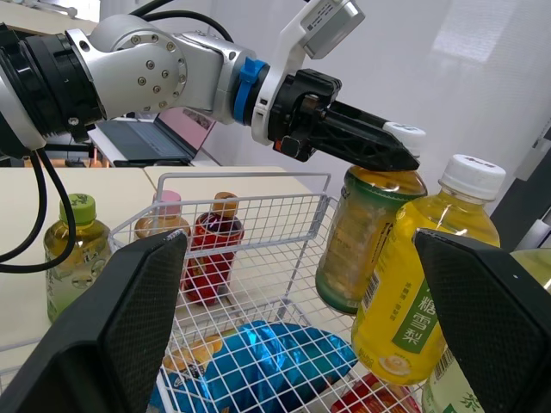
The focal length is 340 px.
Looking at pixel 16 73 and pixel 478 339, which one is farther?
pixel 16 73

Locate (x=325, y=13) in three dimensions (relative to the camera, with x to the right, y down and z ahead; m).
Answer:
(0.030, -0.119, 0.204)

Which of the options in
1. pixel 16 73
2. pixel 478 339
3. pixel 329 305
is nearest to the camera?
pixel 478 339

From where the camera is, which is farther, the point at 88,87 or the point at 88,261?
the point at 88,261

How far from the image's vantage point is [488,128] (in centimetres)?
66.1

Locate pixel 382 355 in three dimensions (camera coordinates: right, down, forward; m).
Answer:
(0.064, 0.089, 0.202)

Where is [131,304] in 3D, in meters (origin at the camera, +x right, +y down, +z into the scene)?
(-0.028, 0.018, 0.064)

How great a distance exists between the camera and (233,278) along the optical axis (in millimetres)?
490

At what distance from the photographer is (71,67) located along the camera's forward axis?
0.663ft

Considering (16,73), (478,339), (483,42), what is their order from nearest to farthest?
1. (478,339)
2. (16,73)
3. (483,42)

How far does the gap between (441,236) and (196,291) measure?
373 millimetres

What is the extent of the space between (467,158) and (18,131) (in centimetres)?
26.1

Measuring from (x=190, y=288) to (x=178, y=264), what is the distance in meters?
0.353

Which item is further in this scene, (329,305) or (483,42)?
(483,42)

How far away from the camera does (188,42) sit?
0.230 metres

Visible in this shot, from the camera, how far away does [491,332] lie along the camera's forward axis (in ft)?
0.228

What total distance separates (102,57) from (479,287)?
0.757 ft

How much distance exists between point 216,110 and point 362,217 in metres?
0.136

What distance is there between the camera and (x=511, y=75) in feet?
2.037

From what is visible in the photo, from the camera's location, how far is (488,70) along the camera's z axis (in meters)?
0.648

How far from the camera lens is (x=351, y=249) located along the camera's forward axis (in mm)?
243

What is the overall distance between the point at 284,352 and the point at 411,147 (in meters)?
0.189

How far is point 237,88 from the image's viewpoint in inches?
9.79
